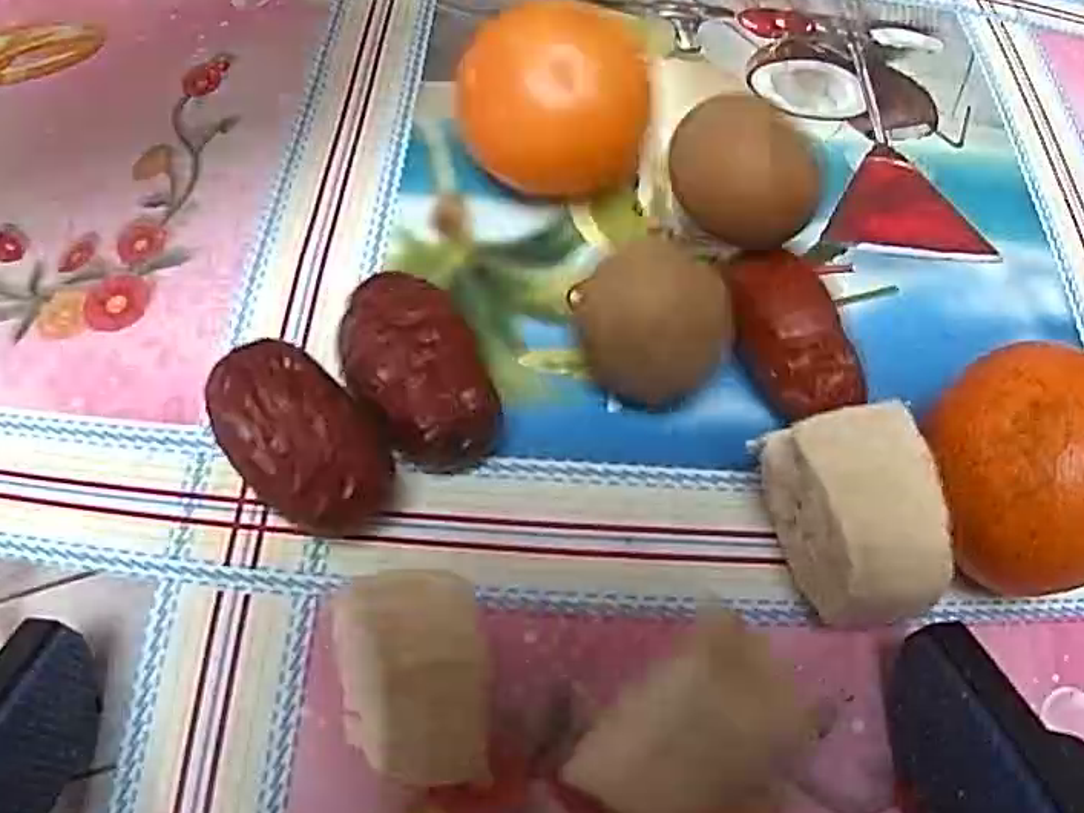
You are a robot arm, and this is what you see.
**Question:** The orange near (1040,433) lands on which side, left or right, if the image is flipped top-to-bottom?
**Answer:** right

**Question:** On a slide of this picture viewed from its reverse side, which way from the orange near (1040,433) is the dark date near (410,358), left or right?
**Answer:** right

